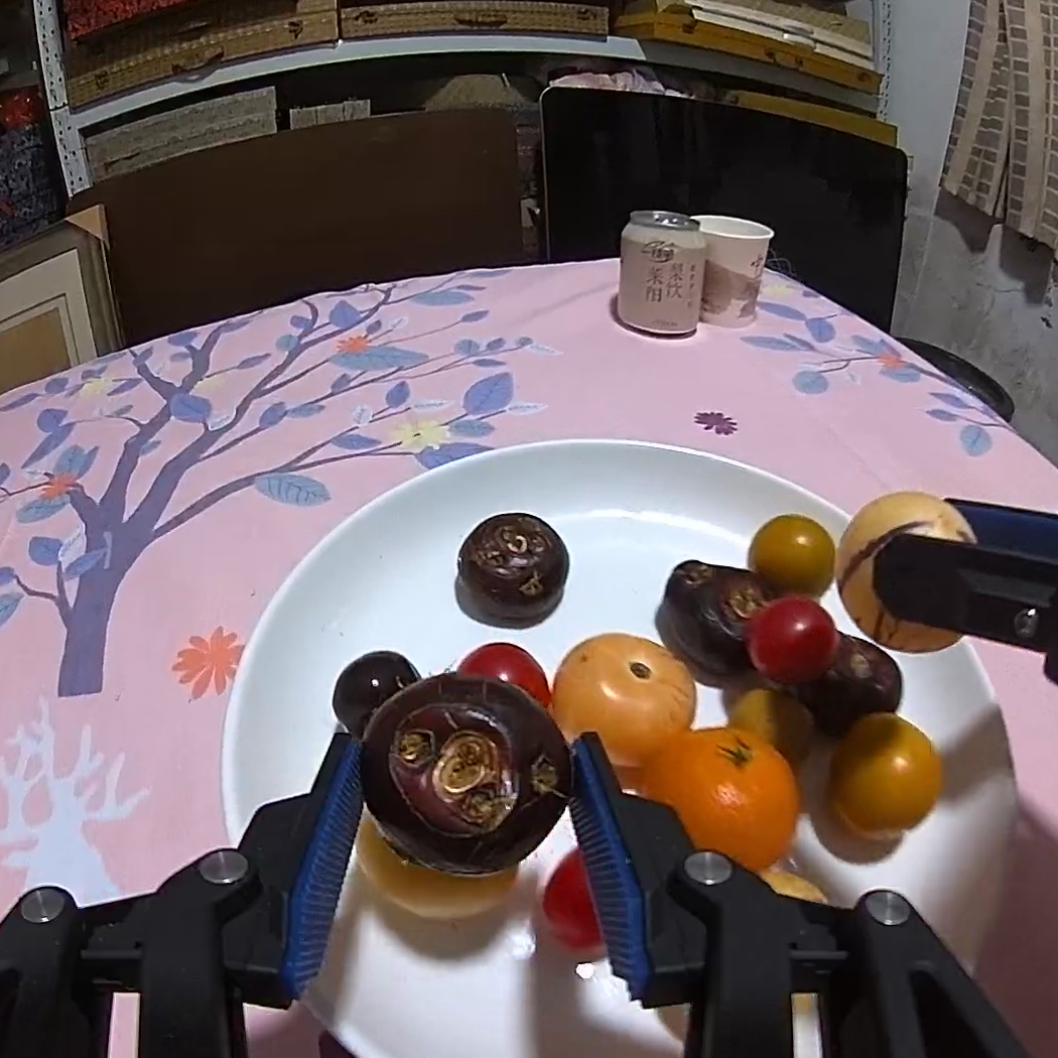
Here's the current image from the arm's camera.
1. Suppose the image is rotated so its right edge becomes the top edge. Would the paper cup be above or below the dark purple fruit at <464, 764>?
above
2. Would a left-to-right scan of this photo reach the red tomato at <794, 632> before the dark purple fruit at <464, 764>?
no
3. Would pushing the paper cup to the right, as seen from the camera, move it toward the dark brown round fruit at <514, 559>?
no
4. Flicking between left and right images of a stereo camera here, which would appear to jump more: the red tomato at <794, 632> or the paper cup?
the red tomato
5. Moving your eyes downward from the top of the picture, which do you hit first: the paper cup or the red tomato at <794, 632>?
the paper cup
